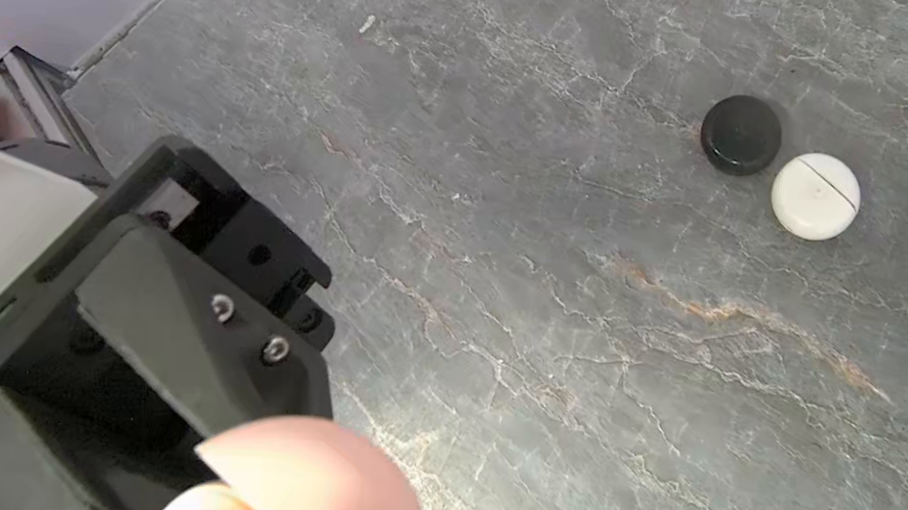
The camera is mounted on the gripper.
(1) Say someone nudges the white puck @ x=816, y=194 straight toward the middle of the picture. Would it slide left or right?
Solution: left
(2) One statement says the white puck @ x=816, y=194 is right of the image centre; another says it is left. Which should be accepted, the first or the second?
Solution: the first
